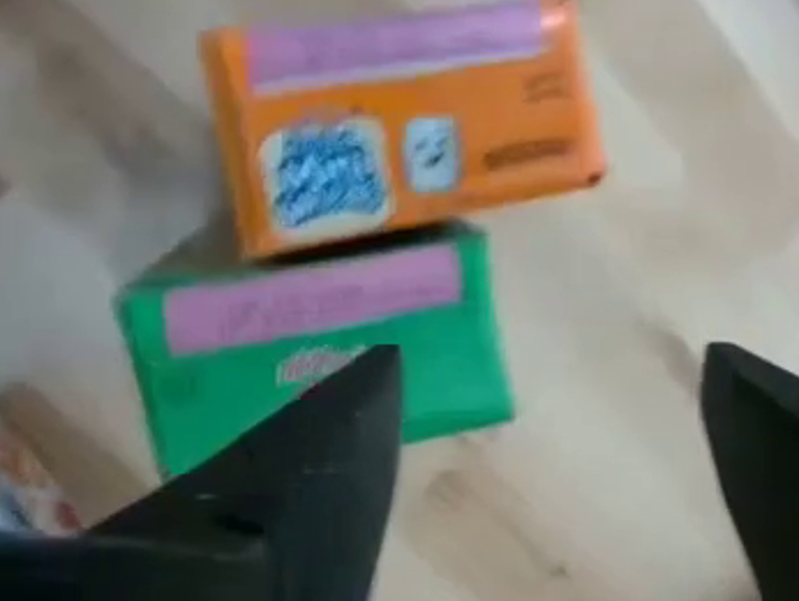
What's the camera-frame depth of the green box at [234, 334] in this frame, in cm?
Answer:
The camera is 14.5 cm from the green box at [234, 334].
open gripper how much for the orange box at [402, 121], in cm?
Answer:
Roughly 3.9 cm.
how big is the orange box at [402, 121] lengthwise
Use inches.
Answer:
Probably 2.7 in.
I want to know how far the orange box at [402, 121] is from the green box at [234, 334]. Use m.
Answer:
Just about 0.051 m.
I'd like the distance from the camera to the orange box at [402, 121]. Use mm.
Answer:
Maybe 144 mm.
